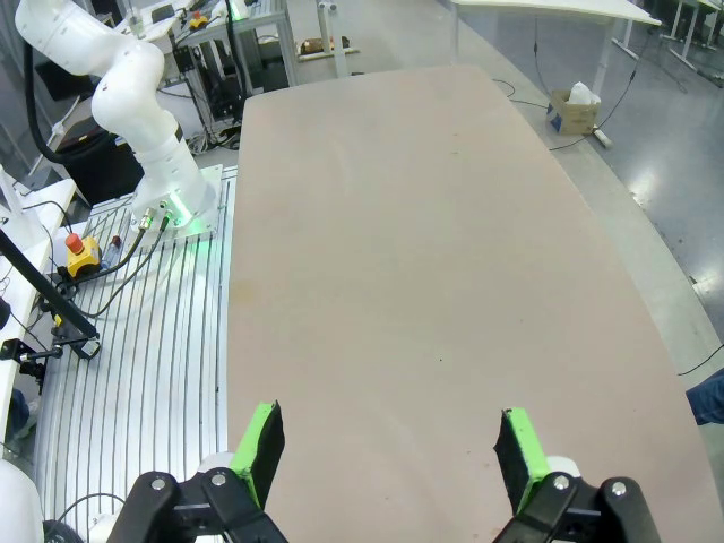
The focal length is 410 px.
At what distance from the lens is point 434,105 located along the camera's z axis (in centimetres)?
81.0

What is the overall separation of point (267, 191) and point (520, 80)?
2.805 meters

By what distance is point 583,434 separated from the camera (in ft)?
1.336

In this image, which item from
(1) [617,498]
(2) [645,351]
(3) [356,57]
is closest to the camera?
(1) [617,498]

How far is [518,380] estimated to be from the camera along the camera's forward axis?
1.503 ft

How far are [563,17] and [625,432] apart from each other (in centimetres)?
189.4

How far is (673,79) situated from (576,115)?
86.17 inches

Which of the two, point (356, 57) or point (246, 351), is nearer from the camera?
point (246, 351)

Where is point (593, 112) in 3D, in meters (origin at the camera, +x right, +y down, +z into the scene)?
(1.471, -1.113, 2.087)

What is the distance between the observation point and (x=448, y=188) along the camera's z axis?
0.656 m

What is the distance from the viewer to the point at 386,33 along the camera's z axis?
338.6 centimetres

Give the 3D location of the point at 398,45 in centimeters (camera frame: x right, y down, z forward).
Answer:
(33.7, -219.4, 318.0)

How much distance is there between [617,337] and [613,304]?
0.055 m

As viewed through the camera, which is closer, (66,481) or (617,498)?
(617,498)

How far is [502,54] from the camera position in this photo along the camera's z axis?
2949mm

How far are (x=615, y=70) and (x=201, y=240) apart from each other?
3.834 m

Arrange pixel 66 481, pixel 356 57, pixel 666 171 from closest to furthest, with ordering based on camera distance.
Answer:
pixel 66 481
pixel 666 171
pixel 356 57

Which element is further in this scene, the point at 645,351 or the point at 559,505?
the point at 645,351

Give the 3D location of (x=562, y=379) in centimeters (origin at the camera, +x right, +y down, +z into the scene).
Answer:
(25.2, 11.5, 45.1)

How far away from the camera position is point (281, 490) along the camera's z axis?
0.413m

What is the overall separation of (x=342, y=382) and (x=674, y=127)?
10.876 ft

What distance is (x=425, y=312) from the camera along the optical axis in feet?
1.728

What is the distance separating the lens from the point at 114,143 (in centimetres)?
184.2
